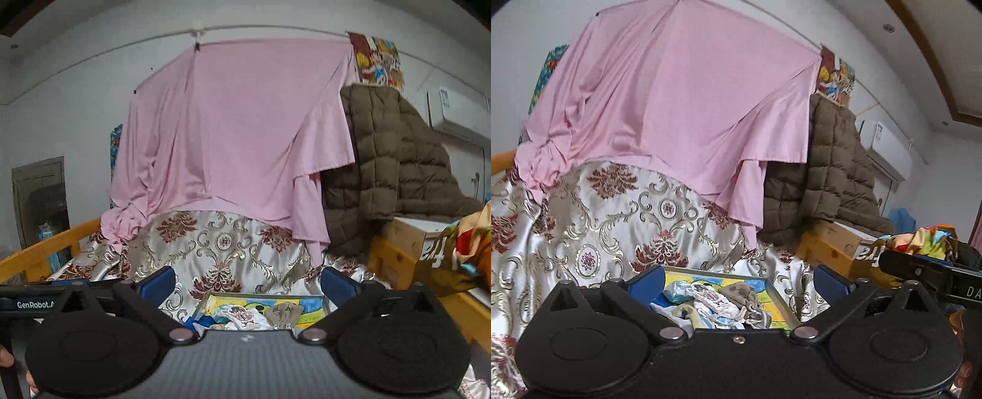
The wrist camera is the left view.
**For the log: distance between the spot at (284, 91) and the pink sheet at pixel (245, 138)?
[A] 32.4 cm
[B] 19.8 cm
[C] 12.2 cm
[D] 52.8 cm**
A

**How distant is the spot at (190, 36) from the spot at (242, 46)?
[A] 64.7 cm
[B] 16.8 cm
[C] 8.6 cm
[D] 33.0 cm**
D

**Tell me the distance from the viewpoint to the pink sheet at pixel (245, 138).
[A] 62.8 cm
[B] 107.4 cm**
B

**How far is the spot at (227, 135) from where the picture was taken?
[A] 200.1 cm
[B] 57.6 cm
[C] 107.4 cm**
C

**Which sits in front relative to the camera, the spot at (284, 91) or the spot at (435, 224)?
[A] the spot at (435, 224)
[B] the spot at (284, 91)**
A

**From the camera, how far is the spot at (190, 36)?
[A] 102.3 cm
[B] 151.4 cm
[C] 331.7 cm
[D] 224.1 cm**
A

